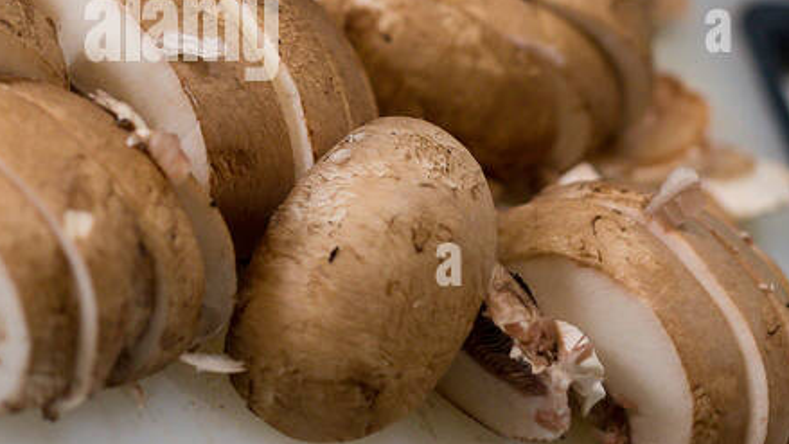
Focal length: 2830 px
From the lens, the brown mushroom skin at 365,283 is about 32.0 cm away.
